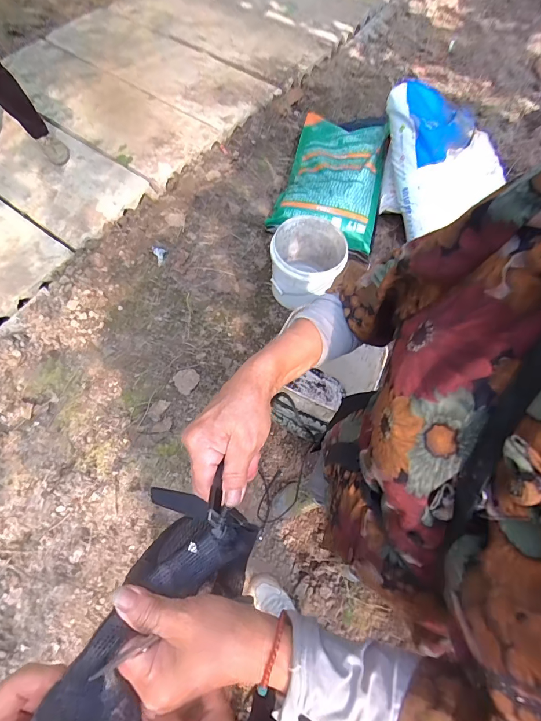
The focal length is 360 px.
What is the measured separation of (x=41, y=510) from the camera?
1139mm

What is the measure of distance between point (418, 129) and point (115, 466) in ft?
5.718

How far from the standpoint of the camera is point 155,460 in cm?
119.1

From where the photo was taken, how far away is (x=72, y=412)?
4.220 feet

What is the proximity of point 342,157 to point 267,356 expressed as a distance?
1660 mm

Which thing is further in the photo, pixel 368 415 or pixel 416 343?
pixel 368 415

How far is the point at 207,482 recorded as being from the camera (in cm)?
28.1

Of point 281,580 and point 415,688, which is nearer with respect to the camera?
point 415,688

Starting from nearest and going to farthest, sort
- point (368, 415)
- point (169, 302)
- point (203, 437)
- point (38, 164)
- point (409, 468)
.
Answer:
point (409, 468) < point (203, 437) < point (368, 415) < point (169, 302) < point (38, 164)

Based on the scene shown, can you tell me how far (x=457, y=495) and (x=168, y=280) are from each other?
1.413m

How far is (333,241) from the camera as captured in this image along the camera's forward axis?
1.358 metres

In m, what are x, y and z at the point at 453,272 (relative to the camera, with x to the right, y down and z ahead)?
(0.126, -0.061, 0.245)

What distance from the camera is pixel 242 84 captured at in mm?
1874

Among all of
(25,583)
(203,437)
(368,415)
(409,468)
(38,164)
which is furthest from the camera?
(38,164)

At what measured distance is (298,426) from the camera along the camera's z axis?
3.662 feet

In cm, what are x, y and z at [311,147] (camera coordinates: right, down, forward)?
(19.3, -99.3, 165.4)

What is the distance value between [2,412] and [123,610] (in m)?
1.332

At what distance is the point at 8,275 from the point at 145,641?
5.381 feet

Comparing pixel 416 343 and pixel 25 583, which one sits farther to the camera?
pixel 25 583

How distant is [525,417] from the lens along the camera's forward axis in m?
0.196

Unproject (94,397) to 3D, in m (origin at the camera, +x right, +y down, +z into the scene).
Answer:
(-0.645, 0.135, 1.303)

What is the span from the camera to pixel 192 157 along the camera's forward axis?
5.552 feet

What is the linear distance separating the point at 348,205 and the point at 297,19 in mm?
1285
